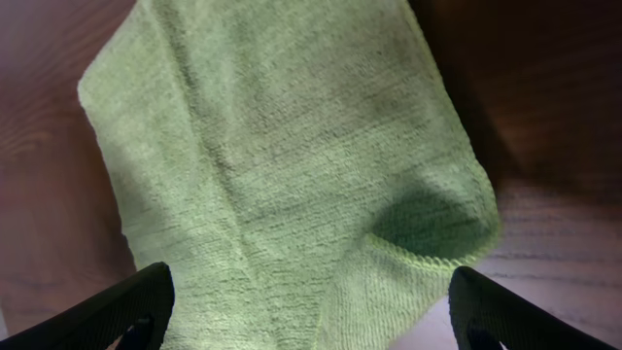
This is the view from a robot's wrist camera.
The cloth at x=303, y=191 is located 83 mm from the end effector's fingertips.
